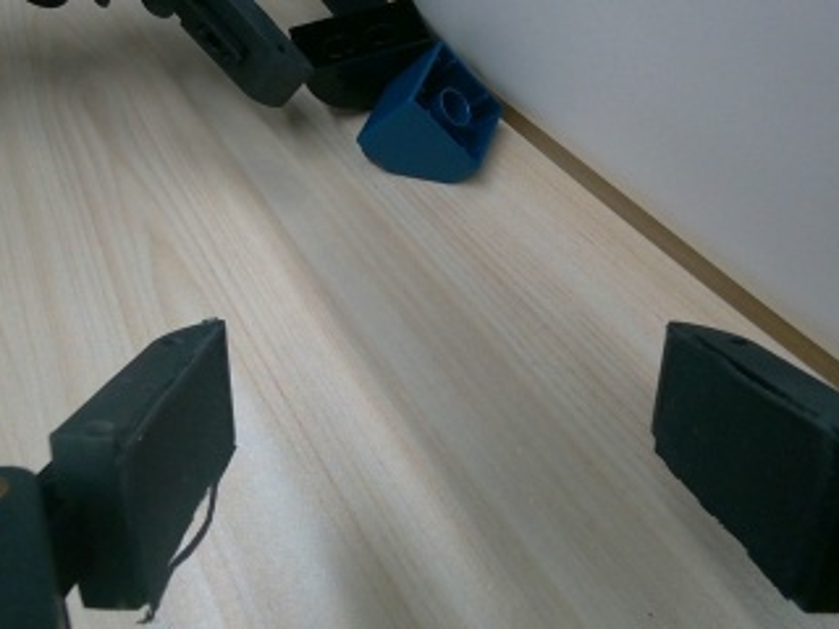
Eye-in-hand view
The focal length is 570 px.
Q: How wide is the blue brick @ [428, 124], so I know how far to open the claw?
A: roughly 42 millimeters
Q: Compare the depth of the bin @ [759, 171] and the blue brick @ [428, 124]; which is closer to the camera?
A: The bin, by the look of it.
